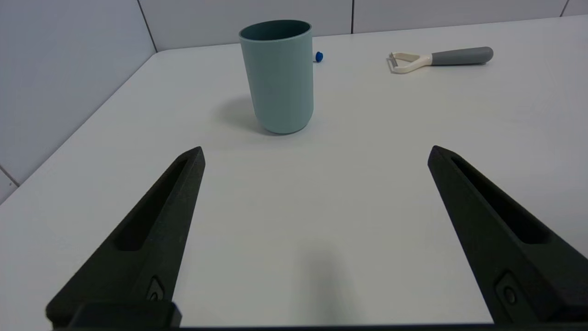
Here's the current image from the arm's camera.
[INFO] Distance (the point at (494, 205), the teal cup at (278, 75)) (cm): 23
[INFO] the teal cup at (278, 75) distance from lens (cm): 29
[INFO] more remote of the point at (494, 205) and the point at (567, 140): point at (567, 140)
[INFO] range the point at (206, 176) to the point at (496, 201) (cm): 25
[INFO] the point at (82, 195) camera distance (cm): 29
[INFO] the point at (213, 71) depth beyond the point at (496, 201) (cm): 42
